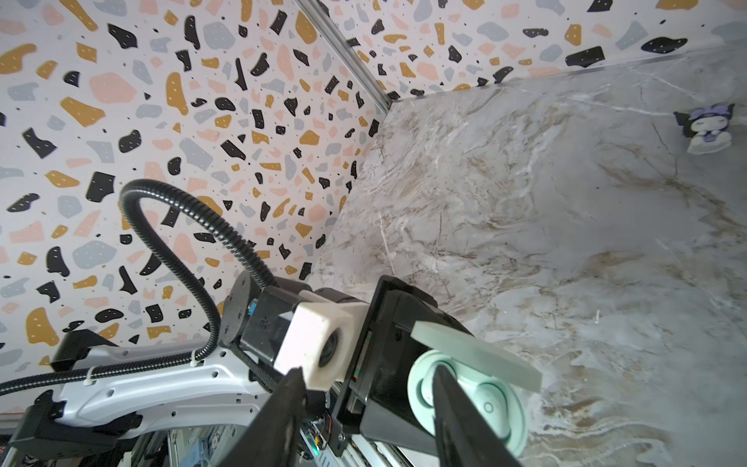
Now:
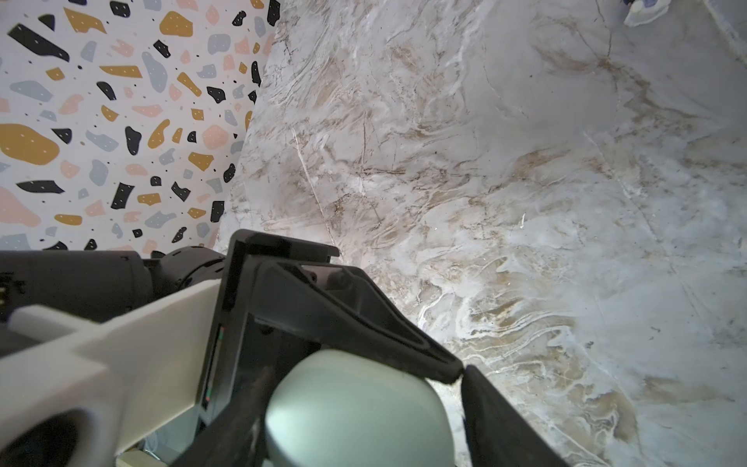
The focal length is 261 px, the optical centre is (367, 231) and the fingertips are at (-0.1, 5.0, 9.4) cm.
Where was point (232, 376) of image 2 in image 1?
[378, 360]
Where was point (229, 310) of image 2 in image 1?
[375, 321]
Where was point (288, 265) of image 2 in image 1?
[417, 298]
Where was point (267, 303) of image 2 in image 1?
[406, 316]
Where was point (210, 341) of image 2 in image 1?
[356, 344]
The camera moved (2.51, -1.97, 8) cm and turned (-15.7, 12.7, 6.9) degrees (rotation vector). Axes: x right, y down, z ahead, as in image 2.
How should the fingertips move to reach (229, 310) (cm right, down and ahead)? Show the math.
Same point in image 1: (375, 321)
Lens distortion: small
With the camera's turn undone = (375, 321) rotated by (15.7, -12.7, -6.9) degrees = (324, 249)
Shift in x = 324 − 229 = 95 px
Pixels from centre = 324 − 367 = -43 px
Depth = (focal length × move right − pixels from centre × move ahead) ÷ shift = (261 × 2.51 − (-43) × 8) ÷ 95 = (655.11 − (-344)) ÷ 95 = 999.11 ÷ 95 = 10.5 cm
Right of the camera ≈ -5.6 cm
Down from the camera ≈ 3.0 cm
From the fingertips = (right, down, depth) − fingertips = (-5.6, 3.0, 10.5) − (-0.1, 5.0, 9.4) = (-5.5, -2.0, 1.1) cm
Would the fingertips close on that exact spot? no
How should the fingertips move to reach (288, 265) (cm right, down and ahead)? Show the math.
Same point in image 1: (417, 298)
Lens distortion: small
With the camera's turn undone = (417, 298) rotated by (15.7, -12.7, -6.9) degrees = (361, 222)
Shift in x = 361 − 288 = 73 px
Pixels from centre = 361 − 367 = -6 px
Depth = (focal length × move right − pixels from centre × move ahead) ÷ shift = (261 × 2.51 − (-6) × 8) ÷ 73 = (655.11 − (-48)) ÷ 73 = 703.11 ÷ 73 = 9.6 cm
Right of the camera = (x − centre x) × depth ÷ focal length = (288 − 367) × 9.6 ÷ 261 = -2.9 cm
Down from the camera = (y − centre y) × depth ÷ focal length = (265 − 231) × 9.6 ÷ 261 = 1.3 cm
From the fingertips = (right, down, depth) − fingertips = (-2.9, 1.3, 9.6) − (-0.1, 5.0, 9.4) = (-2.8, -3.7, 0.2) cm
Would the fingertips close on that exact spot? no
